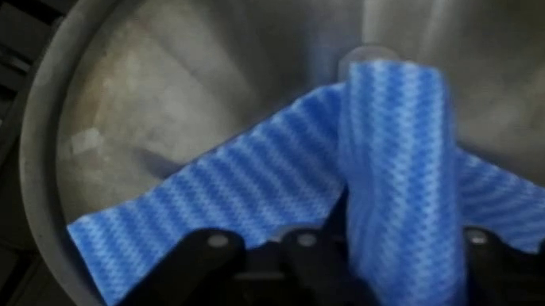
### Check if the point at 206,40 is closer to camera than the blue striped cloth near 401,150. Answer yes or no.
No

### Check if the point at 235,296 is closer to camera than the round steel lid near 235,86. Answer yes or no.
Yes

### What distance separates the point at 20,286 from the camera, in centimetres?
About 36.9 cm

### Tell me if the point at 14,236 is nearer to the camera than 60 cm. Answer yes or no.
Yes

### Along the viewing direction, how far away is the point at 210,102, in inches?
About 7.5 in

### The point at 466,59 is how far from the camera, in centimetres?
About 19.1 cm

